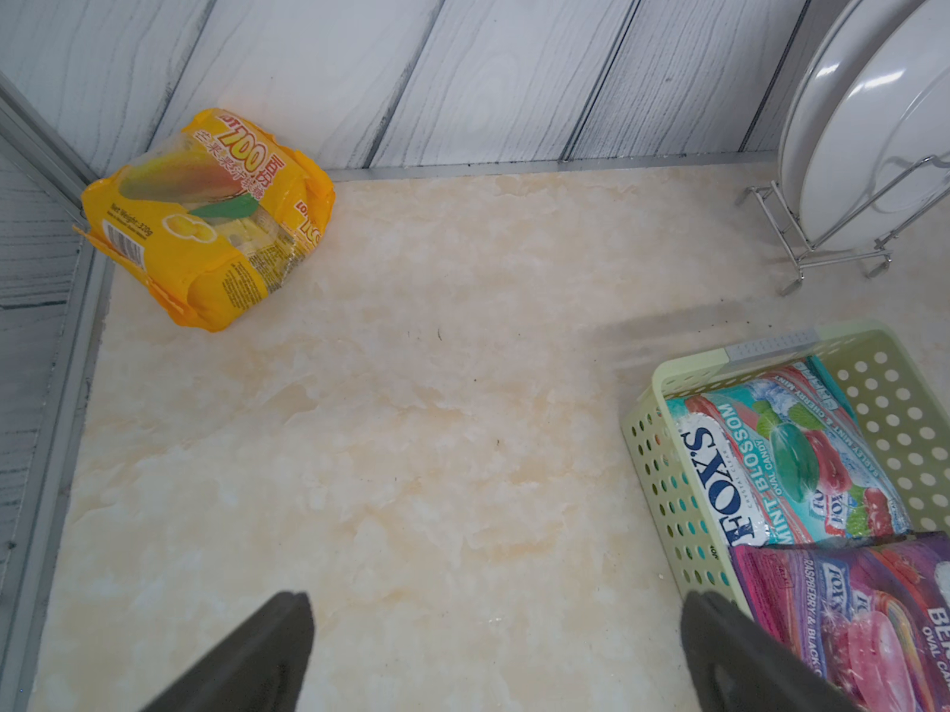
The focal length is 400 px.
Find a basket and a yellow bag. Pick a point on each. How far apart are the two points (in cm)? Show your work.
Basket: pixel (920, 448), depth ≈ 29.5 cm
Yellow bag: pixel (211, 216), depth ≈ 32.5 cm
Offset in the image plane ≈ 57.4 cm
Depth offset = 32.5 − 29.5 = 3.0 cm
Straight-line distance = √(offset in the image plane² + depth offset²) = √(57.4² + 3.0²) = 57.5 cm
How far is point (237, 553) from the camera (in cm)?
28.5
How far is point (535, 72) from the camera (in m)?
0.385
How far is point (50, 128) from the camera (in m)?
0.359
